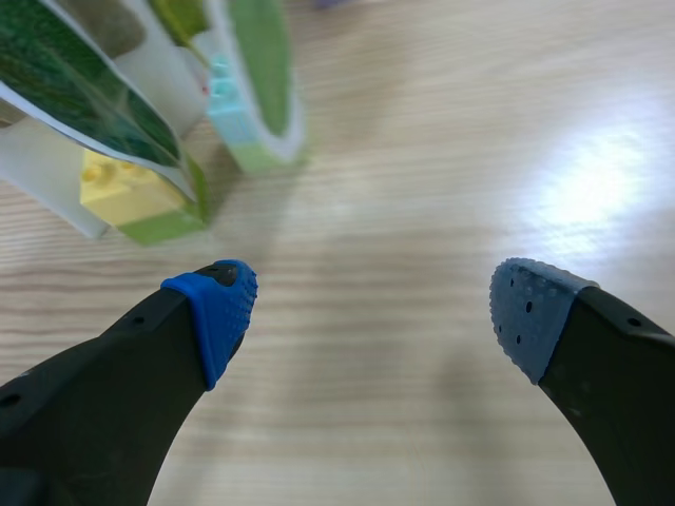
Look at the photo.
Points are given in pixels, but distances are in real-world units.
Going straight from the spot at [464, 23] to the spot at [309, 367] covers 18 cm.
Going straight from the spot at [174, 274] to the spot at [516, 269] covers 14 cm.
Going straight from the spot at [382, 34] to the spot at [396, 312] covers 15 cm.
